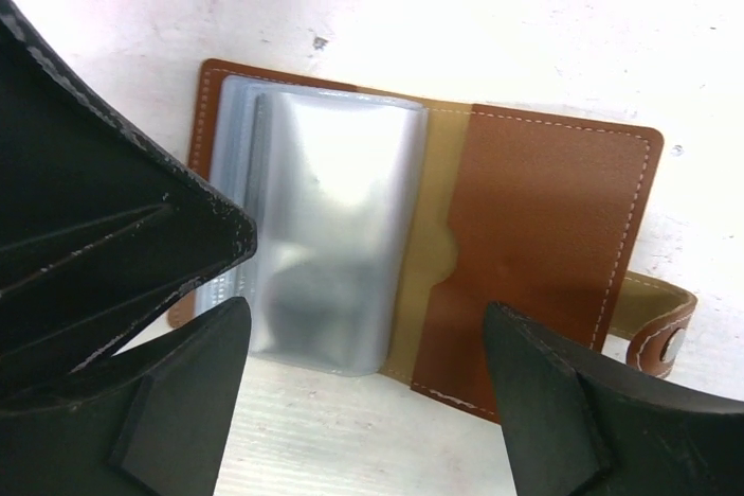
Give the along-axis distance from the fingertip plane to the card holder at <534, 186>.
A) 212 millimetres B) 31 millimetres C) 59 millimetres D) 112 millimetres
B)
The card holder at <534, 186>, left or right of the fingertips, and how much?
A) right: 55 millimetres B) left: 55 millimetres
A)
